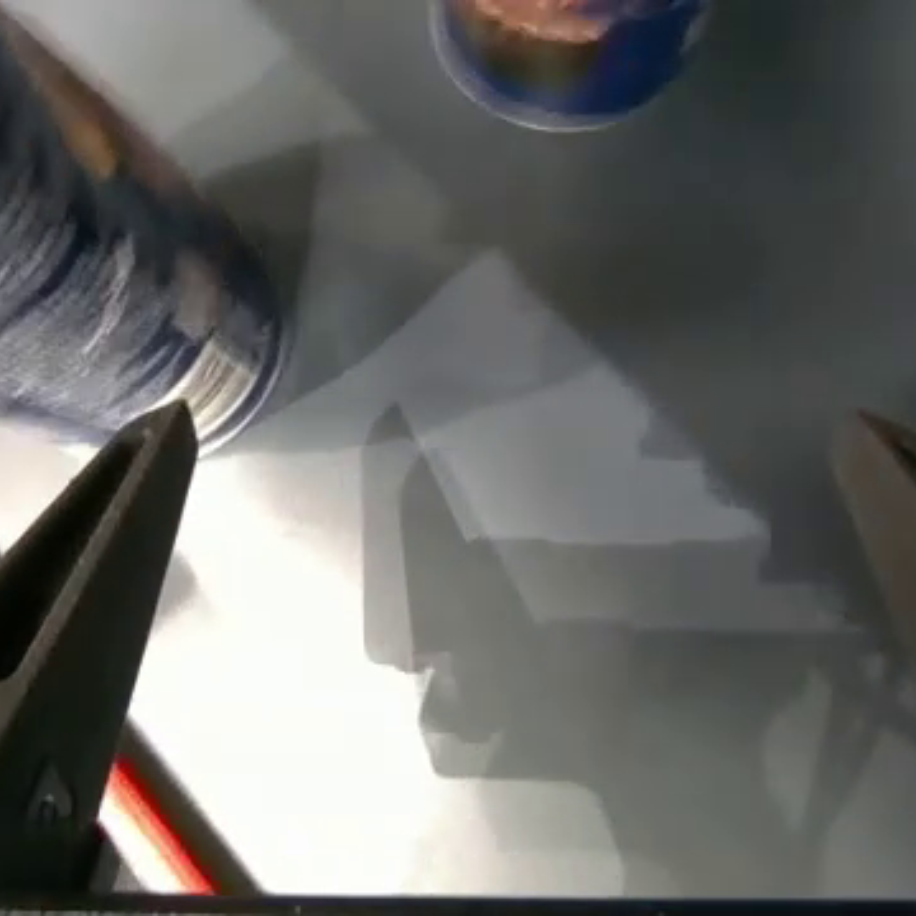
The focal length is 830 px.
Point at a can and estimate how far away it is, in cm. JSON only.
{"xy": [558, 62], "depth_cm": 18.7}
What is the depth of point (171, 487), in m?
0.113
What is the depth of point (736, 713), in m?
0.189
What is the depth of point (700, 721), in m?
0.189
